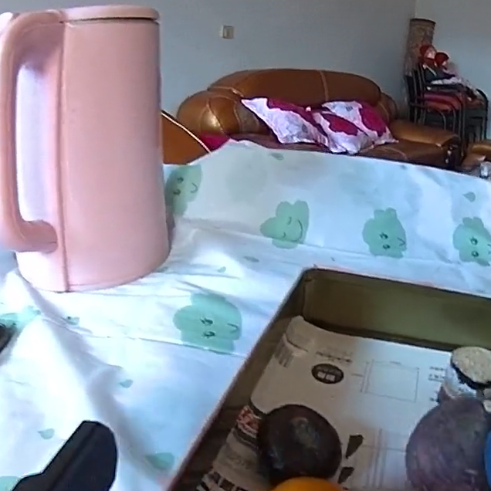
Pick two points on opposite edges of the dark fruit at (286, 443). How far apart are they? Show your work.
Physical span ~ 3.6 cm
Edge pixels: (256, 447), (339, 438)
Span in the image = sqrt((339 - 256)**2 + (447 - 438)**2) = 83 px
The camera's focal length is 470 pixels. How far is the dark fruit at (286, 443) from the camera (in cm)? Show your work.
Depth = focal length * physical span / span in the image = 470 * 3.6 / 83 = 20.4 cm
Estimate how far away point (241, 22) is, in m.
2.740
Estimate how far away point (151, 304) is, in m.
0.316
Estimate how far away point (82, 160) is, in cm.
30.5
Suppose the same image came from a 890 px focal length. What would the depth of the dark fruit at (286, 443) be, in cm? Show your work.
Depth = focal length * physical span / span in the image = 890 * 3.6 / 83 = 38.6 cm
